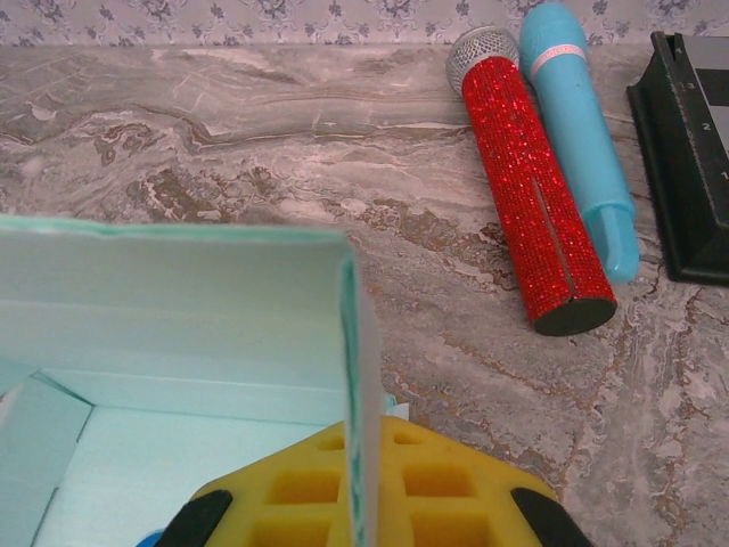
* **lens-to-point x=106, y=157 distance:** 32.9 cm
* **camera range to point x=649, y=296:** 23.1 cm
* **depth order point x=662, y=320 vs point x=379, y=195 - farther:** point x=379, y=195
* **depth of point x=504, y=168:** 24.5 cm
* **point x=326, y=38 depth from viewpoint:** 43.1 cm
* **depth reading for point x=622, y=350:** 21.5 cm
